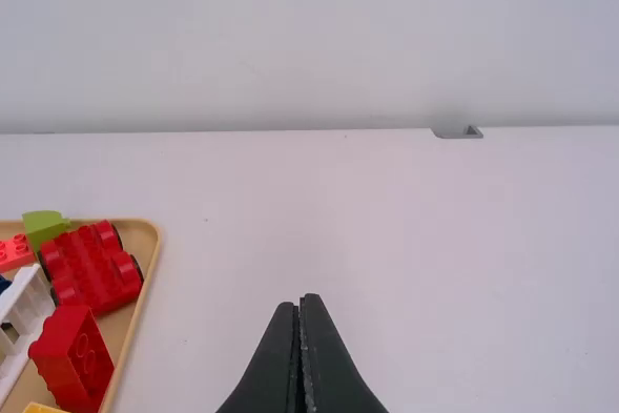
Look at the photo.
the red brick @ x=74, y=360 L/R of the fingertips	left
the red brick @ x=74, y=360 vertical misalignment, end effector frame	121 mm down
